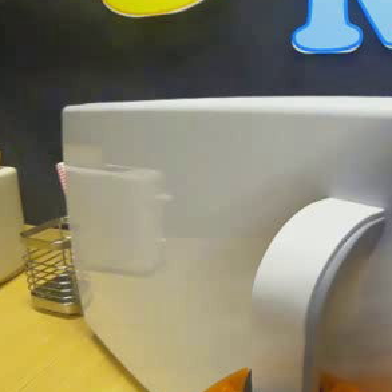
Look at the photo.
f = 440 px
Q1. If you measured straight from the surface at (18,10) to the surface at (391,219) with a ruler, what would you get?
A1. 0.958 metres

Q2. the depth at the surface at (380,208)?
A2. 0.106 metres

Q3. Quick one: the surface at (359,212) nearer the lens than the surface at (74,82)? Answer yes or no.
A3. yes

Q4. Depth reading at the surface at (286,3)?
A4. 0.631 metres

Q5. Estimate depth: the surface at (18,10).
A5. 0.815 metres

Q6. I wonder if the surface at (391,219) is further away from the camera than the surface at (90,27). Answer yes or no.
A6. no

